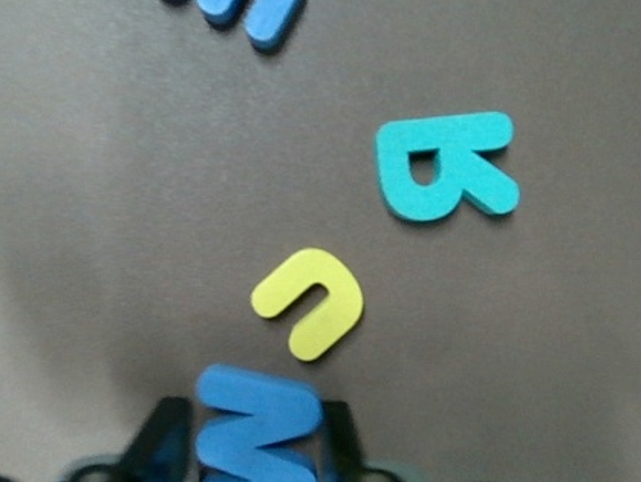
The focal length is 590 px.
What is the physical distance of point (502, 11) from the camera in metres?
0.156

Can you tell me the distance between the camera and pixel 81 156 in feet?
0.498

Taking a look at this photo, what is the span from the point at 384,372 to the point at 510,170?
6.3 centimetres

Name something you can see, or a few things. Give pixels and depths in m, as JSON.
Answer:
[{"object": "blue letter", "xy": [254, 439], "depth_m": 0.150}]

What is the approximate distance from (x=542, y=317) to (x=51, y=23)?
0.151 metres

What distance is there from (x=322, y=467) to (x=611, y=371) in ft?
0.266

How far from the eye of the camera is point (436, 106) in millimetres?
156

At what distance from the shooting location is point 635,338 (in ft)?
0.532

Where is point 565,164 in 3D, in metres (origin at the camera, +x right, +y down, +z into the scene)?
(0.064, -0.020, 0.159)

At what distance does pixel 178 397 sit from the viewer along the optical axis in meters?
0.157

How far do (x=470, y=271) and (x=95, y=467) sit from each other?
3.99 inches

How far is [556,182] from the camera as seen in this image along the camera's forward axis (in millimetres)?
159

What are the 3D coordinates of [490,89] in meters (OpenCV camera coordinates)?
(0.044, -0.040, 0.157)

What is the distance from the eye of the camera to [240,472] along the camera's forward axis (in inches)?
5.92

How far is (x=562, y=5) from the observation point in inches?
6.16
